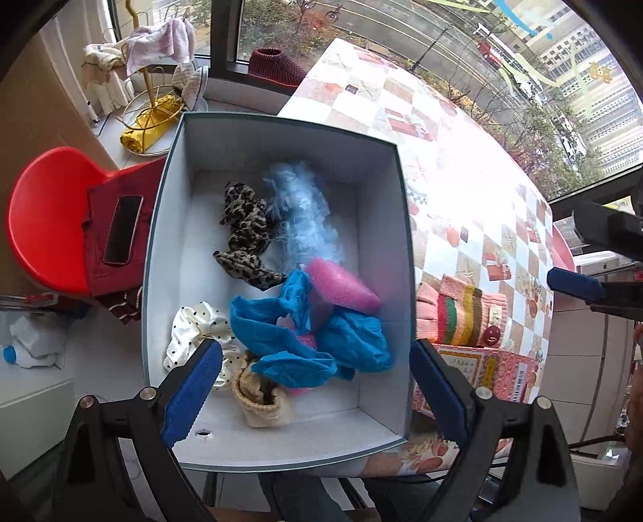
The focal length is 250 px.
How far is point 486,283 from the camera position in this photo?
1.162ft

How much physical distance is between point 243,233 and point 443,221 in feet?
0.977

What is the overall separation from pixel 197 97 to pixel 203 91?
0.033 m

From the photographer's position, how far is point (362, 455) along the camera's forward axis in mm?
158

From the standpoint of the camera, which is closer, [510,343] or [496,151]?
[510,343]

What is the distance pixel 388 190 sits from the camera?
0.229 metres

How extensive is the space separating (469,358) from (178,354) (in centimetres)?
24.8

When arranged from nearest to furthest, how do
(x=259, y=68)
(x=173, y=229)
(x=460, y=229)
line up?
(x=173, y=229) < (x=460, y=229) < (x=259, y=68)

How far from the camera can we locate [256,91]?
0.770 meters

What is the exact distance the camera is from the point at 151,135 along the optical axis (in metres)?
0.686

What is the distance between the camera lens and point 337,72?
1.090 ft

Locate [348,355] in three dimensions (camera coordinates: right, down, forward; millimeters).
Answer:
(29, 71, 204)

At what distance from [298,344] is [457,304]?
0.232m

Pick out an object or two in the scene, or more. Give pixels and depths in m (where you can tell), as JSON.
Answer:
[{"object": "dotted white scrunchie", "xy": [193, 329], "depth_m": 0.177}, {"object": "red chair", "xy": [44, 217]}, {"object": "leopard-print scrunchie", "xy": [245, 232], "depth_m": 0.200}, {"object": "blue cloth", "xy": [268, 325], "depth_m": 0.171}, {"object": "pink foam block", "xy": [341, 287], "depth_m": 0.206}, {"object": "grey box", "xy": [404, 225], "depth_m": 0.205}]

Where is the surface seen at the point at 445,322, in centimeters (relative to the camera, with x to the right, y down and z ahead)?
(16.3, 6.0, 27.4)

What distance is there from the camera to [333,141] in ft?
0.693

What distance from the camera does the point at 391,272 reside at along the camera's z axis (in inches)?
8.81

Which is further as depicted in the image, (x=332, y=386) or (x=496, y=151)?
(x=496, y=151)
